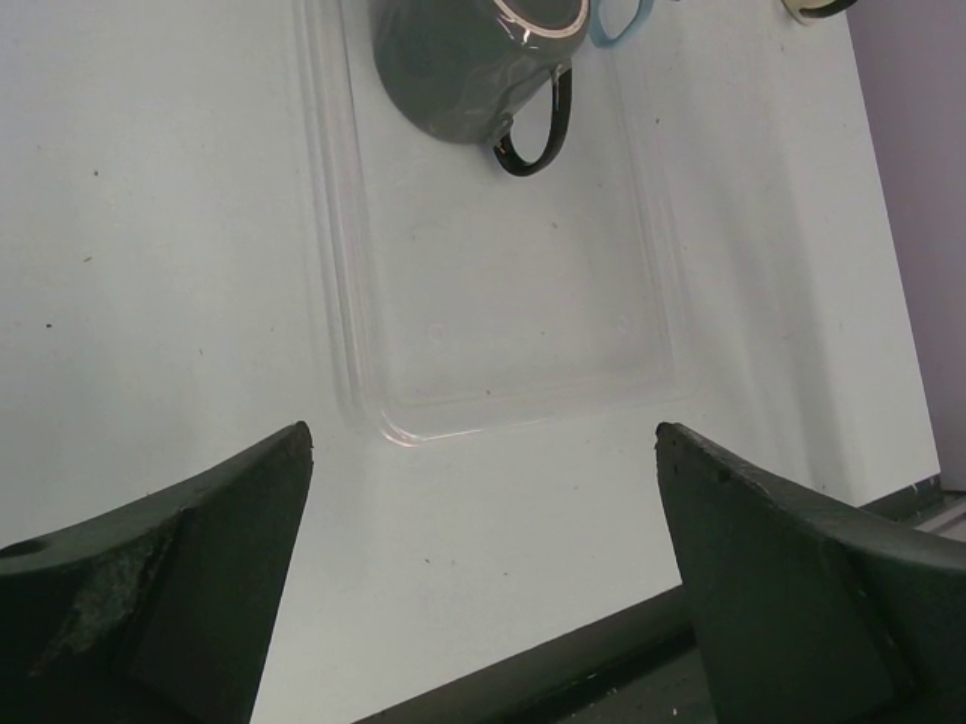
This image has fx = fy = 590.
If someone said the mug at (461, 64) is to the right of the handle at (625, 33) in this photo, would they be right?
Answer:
no
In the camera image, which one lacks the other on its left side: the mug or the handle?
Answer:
the mug
